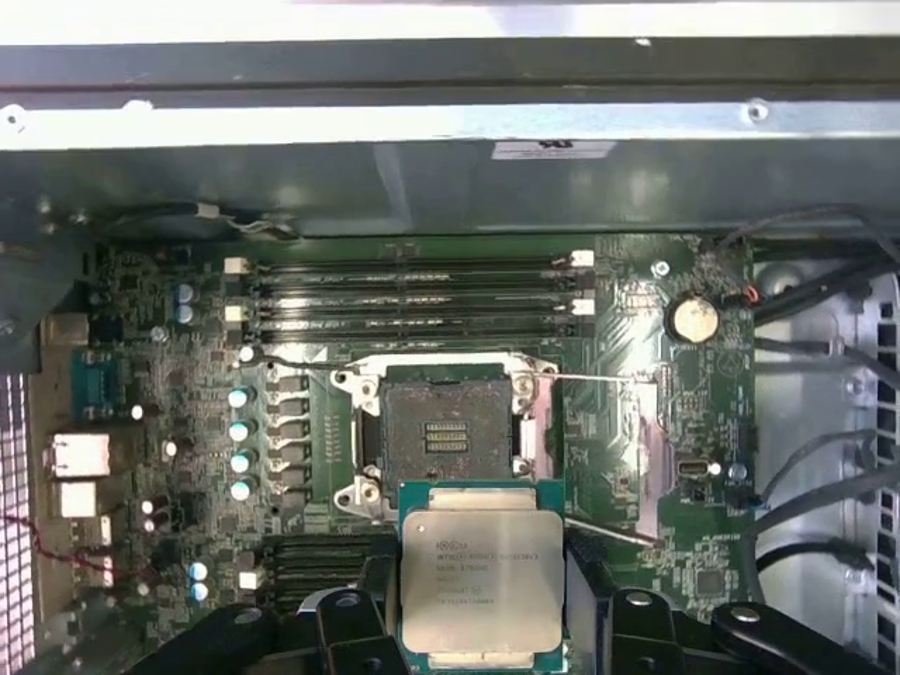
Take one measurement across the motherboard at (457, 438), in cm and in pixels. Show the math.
Actual size ~ 28.1 cm
Opposite edges: (138, 447), (752, 431)
Apparent size = sqrt((752 - 138)**2 + (447 - 431)**2) = 614 px
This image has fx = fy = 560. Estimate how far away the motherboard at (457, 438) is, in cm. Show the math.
Distance from the camera = focal length * actual size / apparent size = 560 * 28.1 / 614 = 25.6 cm
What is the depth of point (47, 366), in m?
0.225
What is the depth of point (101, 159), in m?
0.140
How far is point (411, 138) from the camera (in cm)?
10.4
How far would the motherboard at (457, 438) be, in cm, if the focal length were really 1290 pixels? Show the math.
Distance from the camera = focal length * actual size / apparent size = 1290 * 28.1 / 614 = 59.0 cm
